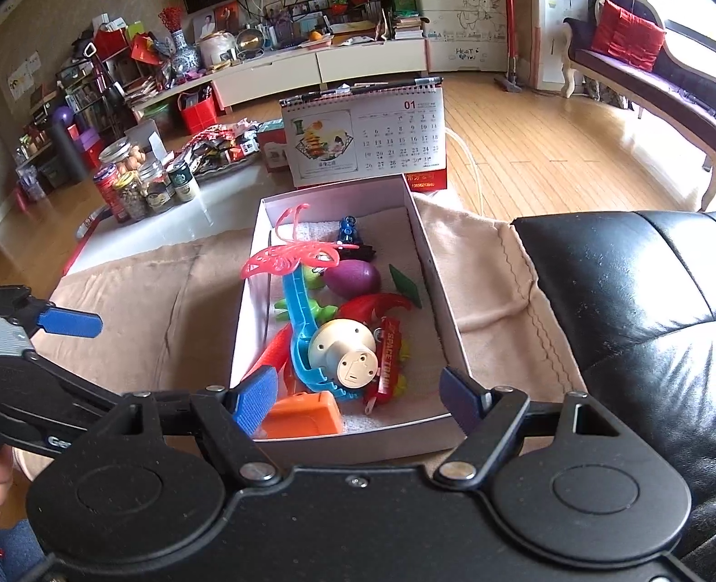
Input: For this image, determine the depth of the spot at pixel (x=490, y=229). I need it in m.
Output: About 0.458 m
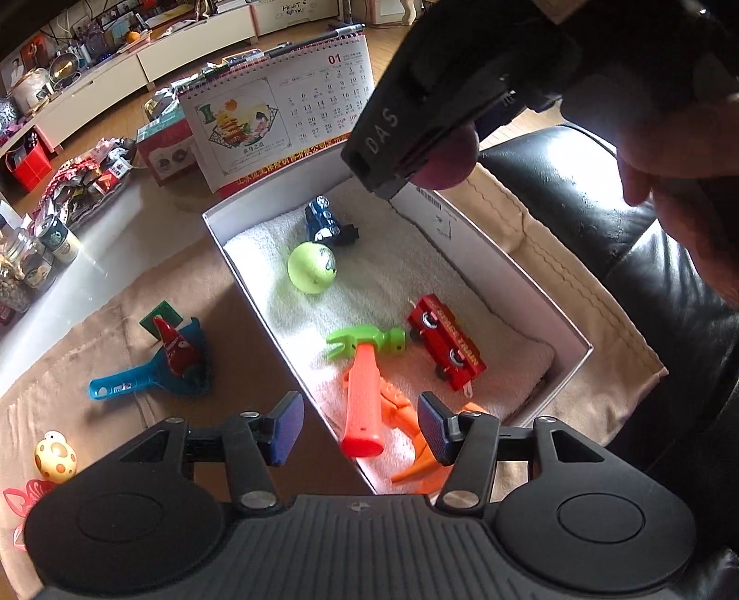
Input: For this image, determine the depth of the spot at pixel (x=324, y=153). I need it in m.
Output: About 0.340 m
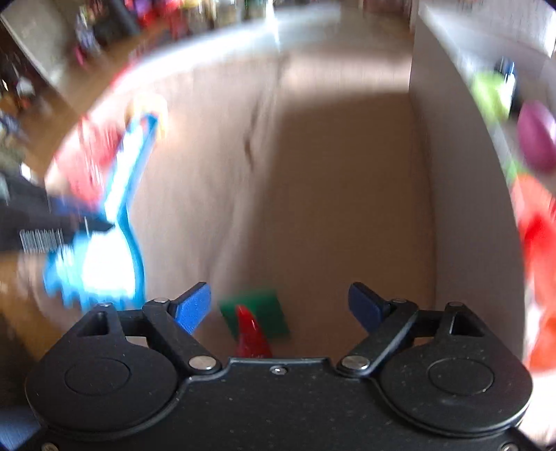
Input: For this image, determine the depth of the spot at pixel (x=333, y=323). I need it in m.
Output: About 0.183 m
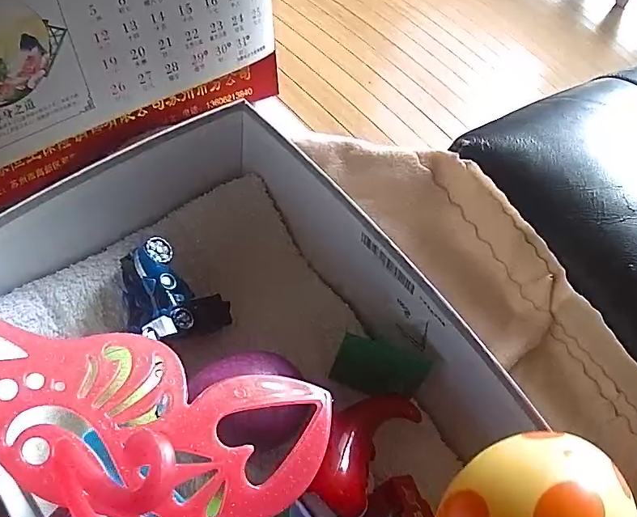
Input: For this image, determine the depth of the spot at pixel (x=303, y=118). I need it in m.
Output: About 0.899 m
